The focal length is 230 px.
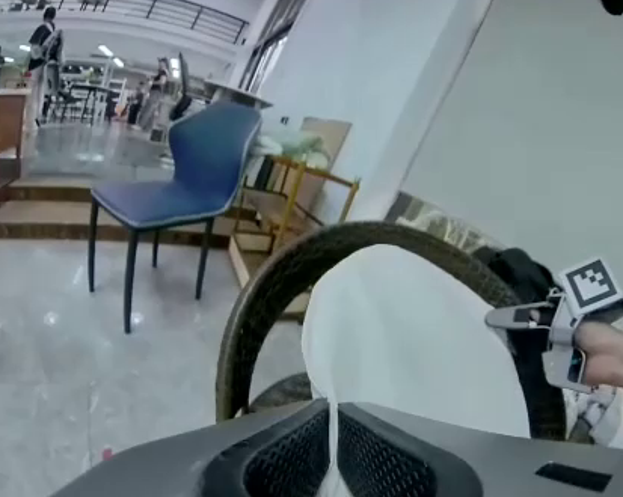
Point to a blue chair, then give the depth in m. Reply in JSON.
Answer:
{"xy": [186, 184], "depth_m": 0.909}

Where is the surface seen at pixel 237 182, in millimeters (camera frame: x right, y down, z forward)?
(-269, -244, 823)

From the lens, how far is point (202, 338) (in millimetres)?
773

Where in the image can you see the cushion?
(420, 350)

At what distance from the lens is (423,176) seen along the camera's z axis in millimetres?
1061

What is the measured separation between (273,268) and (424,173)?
3.480ft

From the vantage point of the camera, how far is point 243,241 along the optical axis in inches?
52.96

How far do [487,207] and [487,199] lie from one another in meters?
0.033

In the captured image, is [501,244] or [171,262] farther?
[171,262]

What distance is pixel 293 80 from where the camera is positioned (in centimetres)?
197.2

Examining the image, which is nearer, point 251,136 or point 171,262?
point 251,136

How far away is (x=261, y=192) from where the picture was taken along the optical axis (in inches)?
50.72

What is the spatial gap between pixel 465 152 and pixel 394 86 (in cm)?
49.0

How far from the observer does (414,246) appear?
393mm

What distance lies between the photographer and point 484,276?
36.7cm

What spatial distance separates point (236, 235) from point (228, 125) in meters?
0.648

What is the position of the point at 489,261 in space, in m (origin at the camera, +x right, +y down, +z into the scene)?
(0.474, 0.018, 0.508)

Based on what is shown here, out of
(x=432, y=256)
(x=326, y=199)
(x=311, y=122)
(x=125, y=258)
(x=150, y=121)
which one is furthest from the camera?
(x=150, y=121)

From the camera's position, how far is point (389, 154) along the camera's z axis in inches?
41.88
